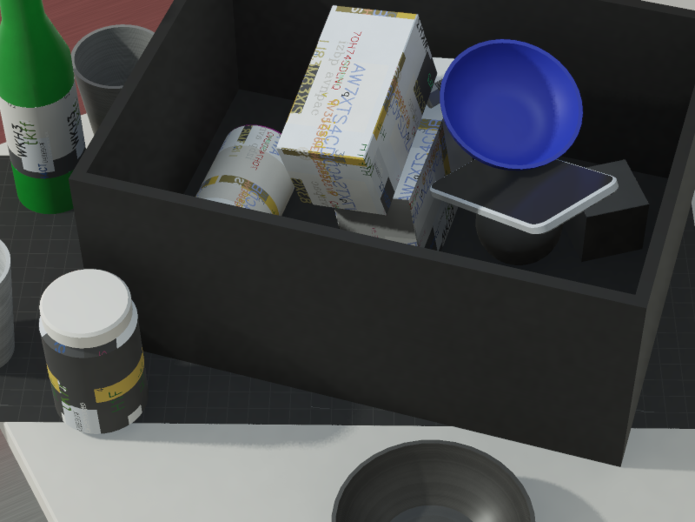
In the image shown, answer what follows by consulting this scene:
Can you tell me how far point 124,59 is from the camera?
4.944 feet

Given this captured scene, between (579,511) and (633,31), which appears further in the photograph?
(633,31)

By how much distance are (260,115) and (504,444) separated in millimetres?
388

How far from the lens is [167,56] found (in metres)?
1.379

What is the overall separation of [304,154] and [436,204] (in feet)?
0.490

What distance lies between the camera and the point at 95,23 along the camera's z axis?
275.9cm

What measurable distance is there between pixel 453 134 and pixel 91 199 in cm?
26.2

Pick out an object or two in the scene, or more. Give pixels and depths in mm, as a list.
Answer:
- box (358, 110): 1302 mm
- jar (93, 351): 1262 mm

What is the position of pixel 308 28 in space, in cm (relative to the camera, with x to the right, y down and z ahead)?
(-3.1, -18.8, 149.9)

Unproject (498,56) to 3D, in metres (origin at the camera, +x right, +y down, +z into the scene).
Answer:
(0.112, -0.152, 1.373)

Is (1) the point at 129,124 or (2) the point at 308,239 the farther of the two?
(1) the point at 129,124

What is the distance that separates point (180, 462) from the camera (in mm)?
1314

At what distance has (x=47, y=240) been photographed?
4.793 feet

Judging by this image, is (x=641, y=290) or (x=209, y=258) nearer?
(x=641, y=290)

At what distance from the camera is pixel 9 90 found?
1.388 meters

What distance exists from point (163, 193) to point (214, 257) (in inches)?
2.32

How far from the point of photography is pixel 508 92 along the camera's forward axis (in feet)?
4.533

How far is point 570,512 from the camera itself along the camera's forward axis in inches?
50.45
